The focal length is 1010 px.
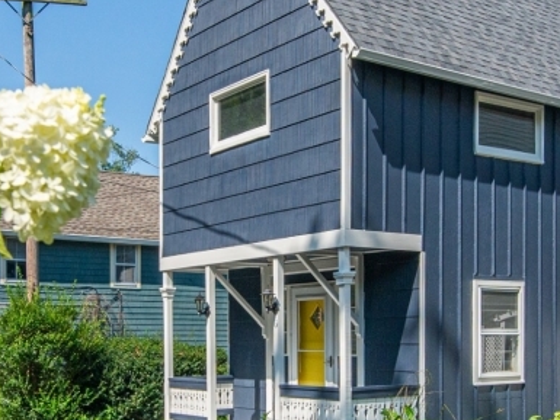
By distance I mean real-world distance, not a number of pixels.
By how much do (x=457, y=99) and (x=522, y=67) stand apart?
1585 millimetres

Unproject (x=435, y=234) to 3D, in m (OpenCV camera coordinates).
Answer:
(2.13, 0.34, 13.92)

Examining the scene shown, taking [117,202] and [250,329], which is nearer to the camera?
[250,329]

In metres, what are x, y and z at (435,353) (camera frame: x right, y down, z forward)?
(2.11, 1.95, 13.70)

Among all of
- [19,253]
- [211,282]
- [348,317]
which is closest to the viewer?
[348,317]

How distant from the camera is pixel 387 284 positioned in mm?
14083

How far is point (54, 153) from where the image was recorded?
166 centimetres

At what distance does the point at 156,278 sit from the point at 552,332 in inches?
645

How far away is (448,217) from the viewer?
14.1m

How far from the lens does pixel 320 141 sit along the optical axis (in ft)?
44.5

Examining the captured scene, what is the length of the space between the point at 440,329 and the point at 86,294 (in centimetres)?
1558

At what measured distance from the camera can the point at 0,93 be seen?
1713mm

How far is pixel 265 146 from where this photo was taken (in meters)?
14.7

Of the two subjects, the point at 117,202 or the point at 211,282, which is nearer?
the point at 211,282

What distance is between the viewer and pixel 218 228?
51.1 feet

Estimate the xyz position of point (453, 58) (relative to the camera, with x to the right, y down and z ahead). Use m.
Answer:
(2.42, -2.12, 14.27)

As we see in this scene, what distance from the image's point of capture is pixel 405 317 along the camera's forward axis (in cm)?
1377

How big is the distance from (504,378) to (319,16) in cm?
572

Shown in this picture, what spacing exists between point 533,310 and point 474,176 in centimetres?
220

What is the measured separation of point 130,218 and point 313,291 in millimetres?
15538

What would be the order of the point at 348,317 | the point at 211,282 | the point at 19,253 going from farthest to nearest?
the point at 19,253 → the point at 211,282 → the point at 348,317

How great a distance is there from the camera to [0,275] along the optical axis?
87.3 ft

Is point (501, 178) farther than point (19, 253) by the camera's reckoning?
No
